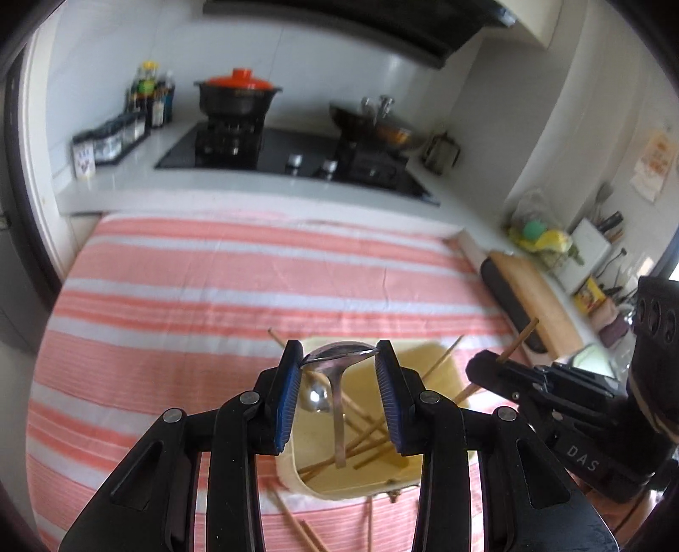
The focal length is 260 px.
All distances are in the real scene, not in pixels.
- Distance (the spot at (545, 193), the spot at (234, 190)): 978mm.
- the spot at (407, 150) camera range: 697mm.
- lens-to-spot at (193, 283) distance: 351mm.
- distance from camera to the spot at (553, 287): 635mm.
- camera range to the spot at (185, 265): 368mm.
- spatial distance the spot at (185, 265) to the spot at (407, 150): 667mm.
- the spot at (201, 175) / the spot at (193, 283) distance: 262mm.
